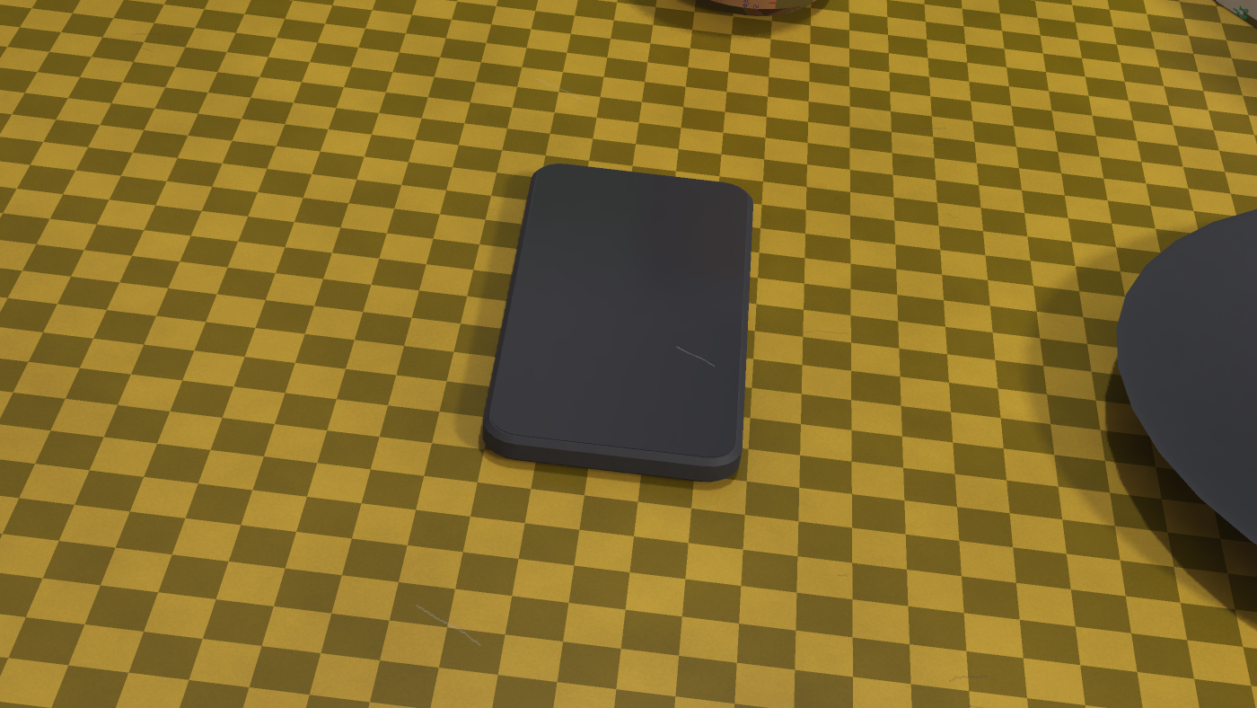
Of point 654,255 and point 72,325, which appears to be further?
point 654,255

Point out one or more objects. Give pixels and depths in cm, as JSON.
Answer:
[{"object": "phone", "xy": [626, 325], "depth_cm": 66.1}]

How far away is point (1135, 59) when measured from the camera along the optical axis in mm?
845

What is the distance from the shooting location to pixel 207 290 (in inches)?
26.39

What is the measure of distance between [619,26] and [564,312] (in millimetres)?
197

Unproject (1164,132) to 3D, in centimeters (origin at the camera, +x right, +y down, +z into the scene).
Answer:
(18.8, -7.7, 80.2)

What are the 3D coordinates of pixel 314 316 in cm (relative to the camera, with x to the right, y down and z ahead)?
(-9.1, -1.1, 66.5)

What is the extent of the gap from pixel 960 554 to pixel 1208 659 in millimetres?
69

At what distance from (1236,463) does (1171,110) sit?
22.2cm

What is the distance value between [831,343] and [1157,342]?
9.4 cm

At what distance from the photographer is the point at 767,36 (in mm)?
833

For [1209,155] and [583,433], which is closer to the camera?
[583,433]

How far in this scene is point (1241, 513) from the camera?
60.0 cm

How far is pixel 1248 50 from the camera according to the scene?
86.0 centimetres

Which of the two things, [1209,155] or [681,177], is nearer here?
[681,177]

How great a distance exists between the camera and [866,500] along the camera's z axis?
2.033ft

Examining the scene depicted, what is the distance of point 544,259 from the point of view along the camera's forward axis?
685 millimetres

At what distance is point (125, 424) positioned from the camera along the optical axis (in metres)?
0.62
